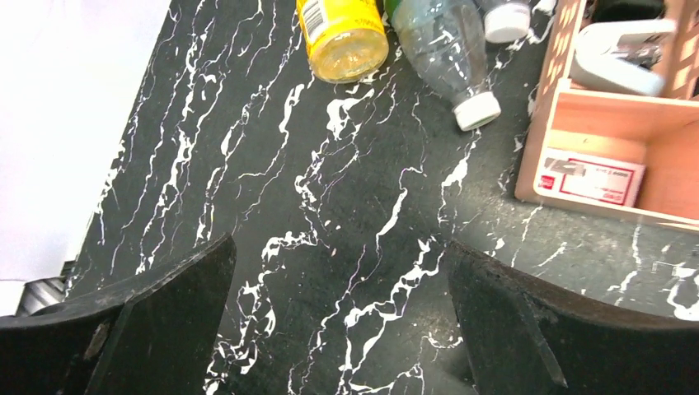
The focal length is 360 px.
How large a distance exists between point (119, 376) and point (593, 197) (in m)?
0.300

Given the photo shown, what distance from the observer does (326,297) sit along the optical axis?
34.3 centimetres

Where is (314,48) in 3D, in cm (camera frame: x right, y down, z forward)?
(-2.3, -12.2, 28.3)

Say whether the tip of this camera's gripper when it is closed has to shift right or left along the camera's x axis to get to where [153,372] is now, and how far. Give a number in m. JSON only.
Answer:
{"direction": "left", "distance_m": 0.045}

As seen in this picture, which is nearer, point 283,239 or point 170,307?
point 170,307

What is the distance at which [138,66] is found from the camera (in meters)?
0.432

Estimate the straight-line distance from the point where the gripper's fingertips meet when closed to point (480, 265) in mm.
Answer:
59

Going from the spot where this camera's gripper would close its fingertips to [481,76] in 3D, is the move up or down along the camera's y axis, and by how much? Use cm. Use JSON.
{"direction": "up", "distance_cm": 11.4}

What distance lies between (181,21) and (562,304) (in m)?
0.471

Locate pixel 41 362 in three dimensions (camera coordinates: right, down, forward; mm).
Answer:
(-48, 26, 56)

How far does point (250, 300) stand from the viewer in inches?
14.58

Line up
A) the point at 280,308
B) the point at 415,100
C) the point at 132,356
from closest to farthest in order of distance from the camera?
the point at 132,356
the point at 415,100
the point at 280,308

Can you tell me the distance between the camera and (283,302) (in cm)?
35.8

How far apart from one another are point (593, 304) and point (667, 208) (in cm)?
19.7

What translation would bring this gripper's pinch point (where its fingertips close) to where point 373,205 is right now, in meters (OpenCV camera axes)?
(0.030, -0.015, 0.182)

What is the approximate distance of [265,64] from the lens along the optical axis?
0.373 m

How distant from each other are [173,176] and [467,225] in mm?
322

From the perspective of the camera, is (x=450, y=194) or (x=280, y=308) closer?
(x=450, y=194)

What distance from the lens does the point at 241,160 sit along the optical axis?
379 millimetres

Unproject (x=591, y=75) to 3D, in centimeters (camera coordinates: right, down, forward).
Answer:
(18.0, -9.1, 25.5)

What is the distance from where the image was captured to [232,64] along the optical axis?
0.387 meters

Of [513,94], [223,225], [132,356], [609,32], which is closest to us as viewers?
[132,356]

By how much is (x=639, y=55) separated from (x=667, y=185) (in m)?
0.101

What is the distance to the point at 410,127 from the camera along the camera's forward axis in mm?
323

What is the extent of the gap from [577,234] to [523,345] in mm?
241

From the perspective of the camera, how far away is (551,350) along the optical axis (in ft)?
0.234

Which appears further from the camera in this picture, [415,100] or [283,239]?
[283,239]
